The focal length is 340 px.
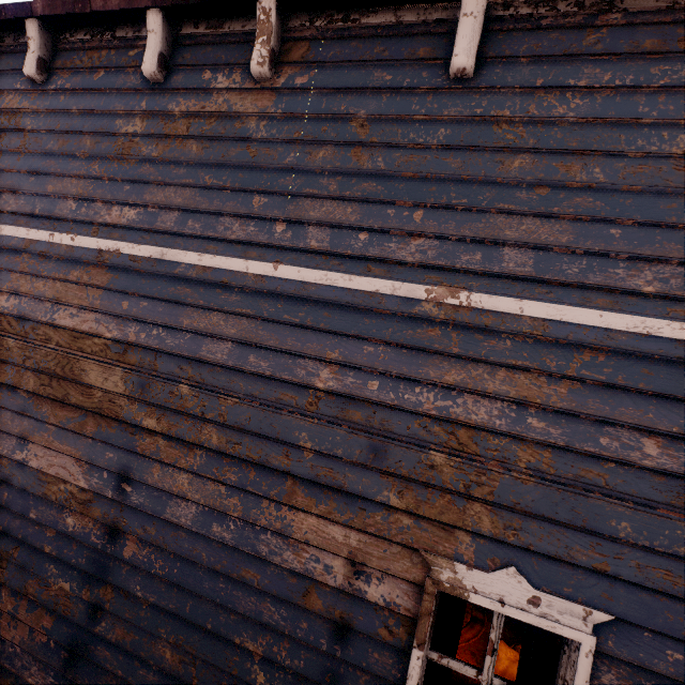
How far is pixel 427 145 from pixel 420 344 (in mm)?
1417

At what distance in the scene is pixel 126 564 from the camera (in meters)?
2.79

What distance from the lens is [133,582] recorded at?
2.75m

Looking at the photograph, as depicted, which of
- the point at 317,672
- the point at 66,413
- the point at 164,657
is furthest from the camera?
the point at 66,413

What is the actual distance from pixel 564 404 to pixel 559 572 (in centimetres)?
99

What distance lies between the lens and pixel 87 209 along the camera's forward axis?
3.20m

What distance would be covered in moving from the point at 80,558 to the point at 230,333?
7.62 feet

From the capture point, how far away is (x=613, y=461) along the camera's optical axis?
2014 mm

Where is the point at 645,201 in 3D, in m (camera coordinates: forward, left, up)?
(2.07, -1.84, 0.85)

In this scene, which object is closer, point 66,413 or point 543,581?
point 543,581

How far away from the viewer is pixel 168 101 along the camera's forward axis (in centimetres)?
305

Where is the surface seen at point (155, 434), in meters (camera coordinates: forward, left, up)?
(2.82, 1.54, -0.75)

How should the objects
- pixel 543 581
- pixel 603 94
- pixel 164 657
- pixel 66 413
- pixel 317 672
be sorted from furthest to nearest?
1. pixel 66 413
2. pixel 164 657
3. pixel 317 672
4. pixel 603 94
5. pixel 543 581

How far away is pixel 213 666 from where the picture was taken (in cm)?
254

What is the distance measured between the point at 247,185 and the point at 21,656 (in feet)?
14.7

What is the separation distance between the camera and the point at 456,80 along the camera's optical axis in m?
2.42

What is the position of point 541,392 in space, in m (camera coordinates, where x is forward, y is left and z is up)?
(2.13, -1.24, -0.31)

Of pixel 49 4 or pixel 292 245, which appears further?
pixel 49 4

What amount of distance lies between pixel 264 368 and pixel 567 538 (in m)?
2.24

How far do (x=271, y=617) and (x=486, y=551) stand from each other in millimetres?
1580

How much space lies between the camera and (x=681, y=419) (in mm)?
1947

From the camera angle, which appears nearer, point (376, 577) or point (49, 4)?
point (376, 577)

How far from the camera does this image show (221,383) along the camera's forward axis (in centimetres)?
271
